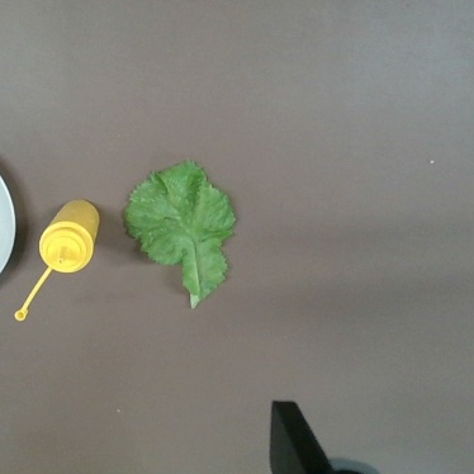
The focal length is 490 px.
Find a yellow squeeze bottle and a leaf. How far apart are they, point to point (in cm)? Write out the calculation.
Yellow squeeze bottle: at (69, 237), depth ≈ 43.1 cm
Leaf: at (179, 216), depth ≈ 54.6 cm
Offset across the image ≈ 10.3 cm
Depth offset = 54.6 − 43.1 = 11.5 cm
Total distance = √(offset across the image² + depth offset²) = √(10.3² + 11.5²) = 15.4 cm
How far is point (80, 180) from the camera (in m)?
0.56
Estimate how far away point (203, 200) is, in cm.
54.2
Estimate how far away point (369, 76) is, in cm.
54.3
